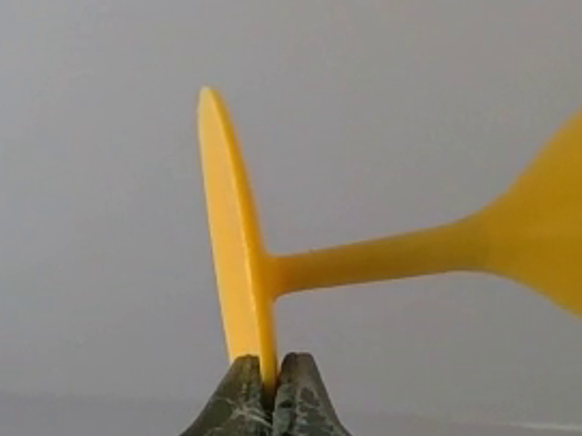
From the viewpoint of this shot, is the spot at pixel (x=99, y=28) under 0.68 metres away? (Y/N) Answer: Y
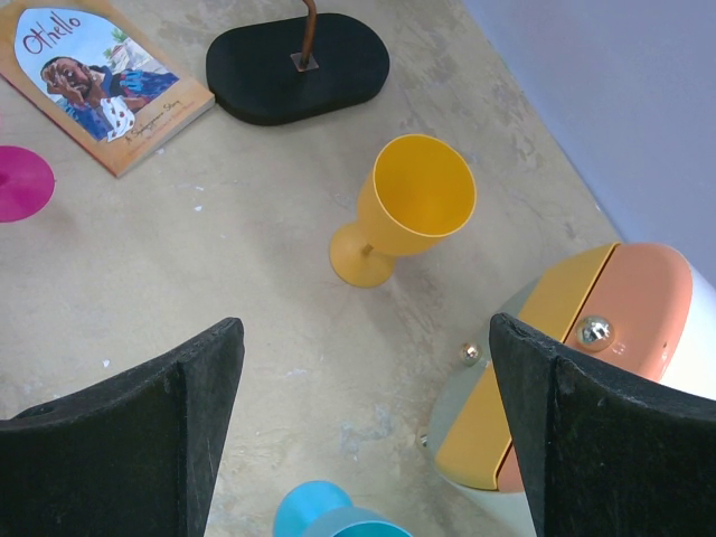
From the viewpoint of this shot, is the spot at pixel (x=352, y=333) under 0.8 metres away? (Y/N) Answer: Y
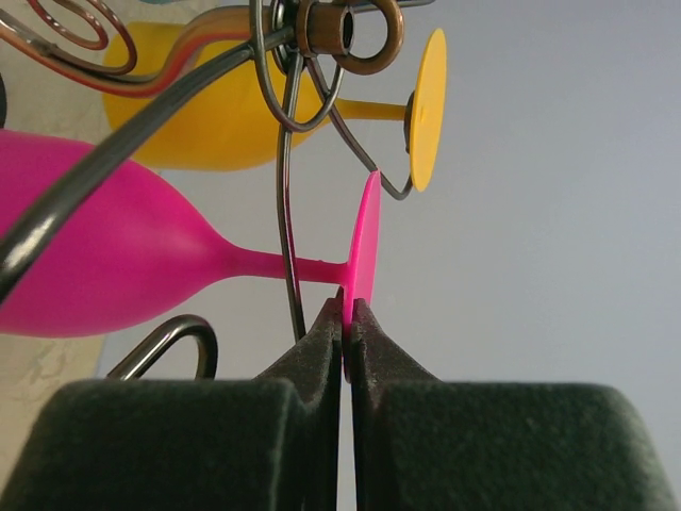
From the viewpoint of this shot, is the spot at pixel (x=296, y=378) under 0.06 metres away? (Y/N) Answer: N
